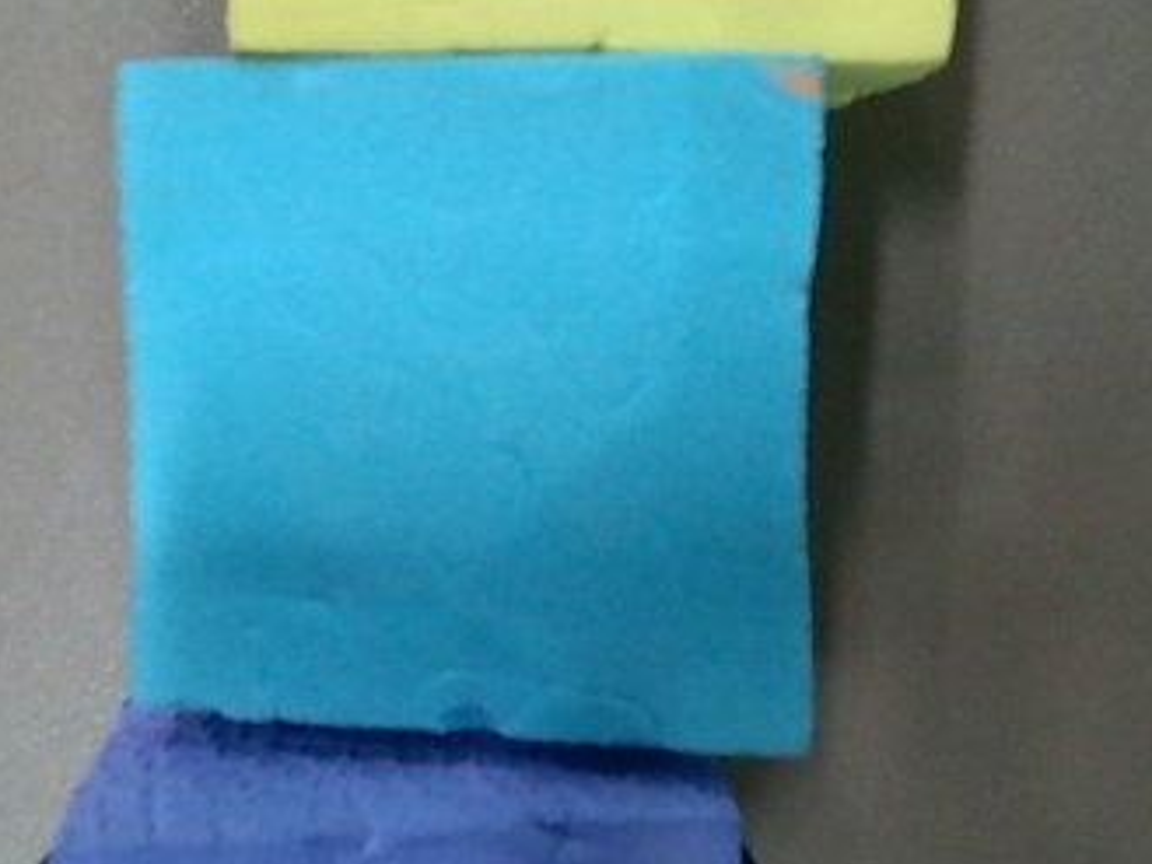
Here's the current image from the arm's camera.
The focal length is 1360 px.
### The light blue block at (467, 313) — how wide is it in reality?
0.058 m.

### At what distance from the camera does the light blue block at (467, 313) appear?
0.114 m.

